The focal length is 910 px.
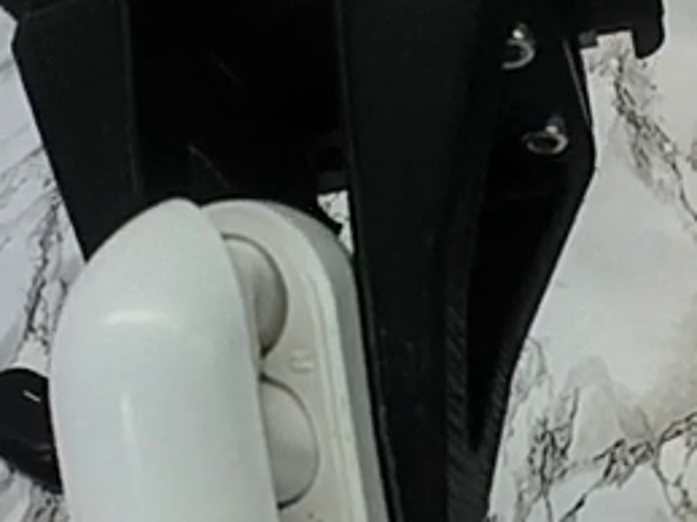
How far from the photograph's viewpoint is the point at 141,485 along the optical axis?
0.078m

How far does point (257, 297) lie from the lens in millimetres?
89

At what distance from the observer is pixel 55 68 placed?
11.4 cm

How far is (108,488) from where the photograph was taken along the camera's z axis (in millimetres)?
79

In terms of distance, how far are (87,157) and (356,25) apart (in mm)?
38

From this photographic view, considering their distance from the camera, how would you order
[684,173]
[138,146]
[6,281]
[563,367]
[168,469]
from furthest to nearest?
[6,281], [684,173], [563,367], [138,146], [168,469]

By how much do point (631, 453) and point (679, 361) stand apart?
4.3 cm

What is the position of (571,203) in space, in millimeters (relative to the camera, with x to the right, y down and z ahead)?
(34, -9, 134)

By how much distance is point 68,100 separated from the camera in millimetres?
112

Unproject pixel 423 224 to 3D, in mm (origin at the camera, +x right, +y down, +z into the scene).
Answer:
(8, -4, 95)

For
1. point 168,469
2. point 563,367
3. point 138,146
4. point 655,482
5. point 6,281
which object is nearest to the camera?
point 168,469

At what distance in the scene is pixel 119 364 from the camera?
8.0cm

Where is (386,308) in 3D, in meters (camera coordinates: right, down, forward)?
(0.004, 0.005, 0.095)

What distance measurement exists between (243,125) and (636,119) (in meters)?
0.317

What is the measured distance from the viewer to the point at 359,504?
8.7cm

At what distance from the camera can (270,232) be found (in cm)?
9.2

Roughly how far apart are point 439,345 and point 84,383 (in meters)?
0.036

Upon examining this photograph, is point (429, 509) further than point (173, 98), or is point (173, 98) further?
point (173, 98)

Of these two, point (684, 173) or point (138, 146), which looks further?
point (684, 173)

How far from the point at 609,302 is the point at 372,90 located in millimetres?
277

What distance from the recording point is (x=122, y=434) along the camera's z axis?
7.9 centimetres

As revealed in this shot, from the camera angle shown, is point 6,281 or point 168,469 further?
point 6,281

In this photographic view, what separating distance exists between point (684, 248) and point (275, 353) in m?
0.307
